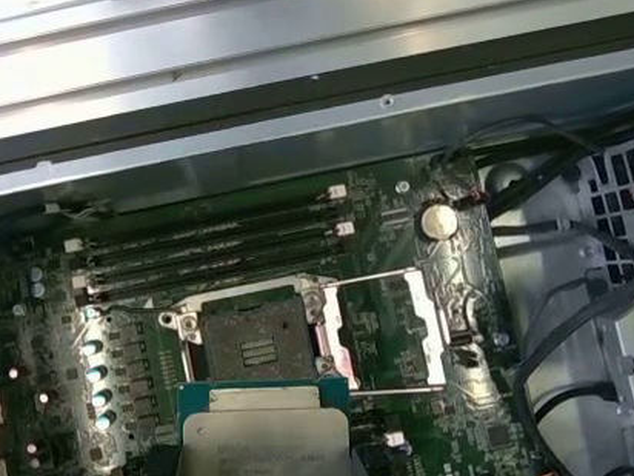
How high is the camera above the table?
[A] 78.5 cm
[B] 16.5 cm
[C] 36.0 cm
[C] 36.0 cm
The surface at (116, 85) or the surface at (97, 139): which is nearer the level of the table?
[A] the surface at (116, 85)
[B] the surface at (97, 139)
[A] the surface at (116, 85)
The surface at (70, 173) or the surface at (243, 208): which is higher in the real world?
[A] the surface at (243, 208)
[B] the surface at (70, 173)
[B] the surface at (70, 173)
